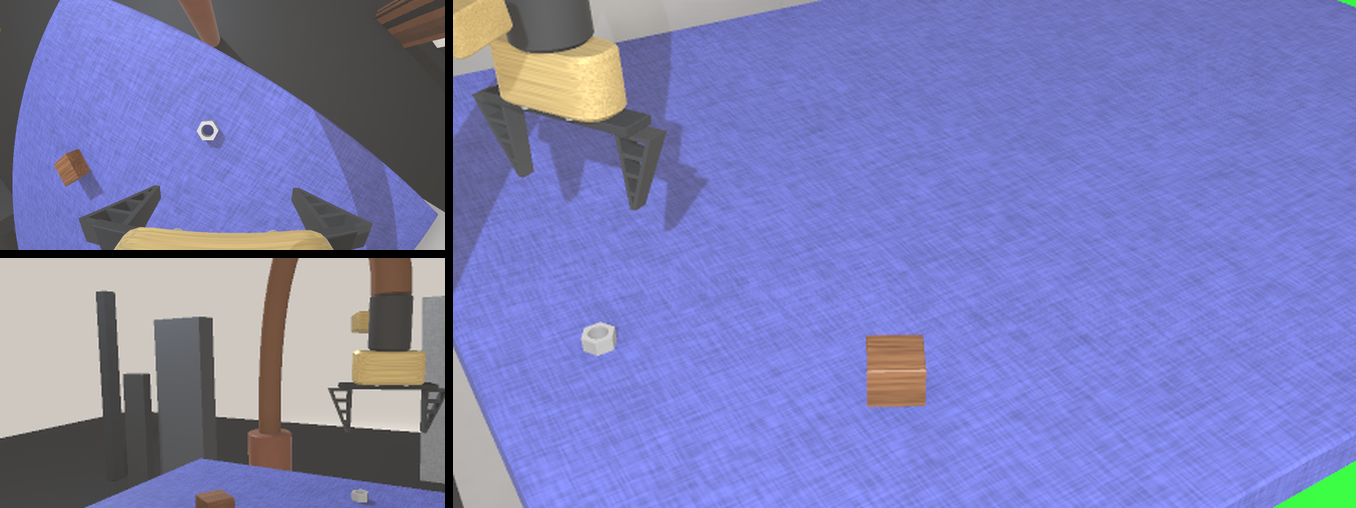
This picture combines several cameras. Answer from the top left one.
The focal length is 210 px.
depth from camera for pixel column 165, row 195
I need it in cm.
22.9 cm
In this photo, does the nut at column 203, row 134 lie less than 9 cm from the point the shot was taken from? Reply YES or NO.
NO
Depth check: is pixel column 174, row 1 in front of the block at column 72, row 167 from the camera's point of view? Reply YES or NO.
NO
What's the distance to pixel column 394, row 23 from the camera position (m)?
0.790 m
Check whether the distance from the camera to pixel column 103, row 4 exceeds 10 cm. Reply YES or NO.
YES
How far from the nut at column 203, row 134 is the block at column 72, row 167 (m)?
0.172 m
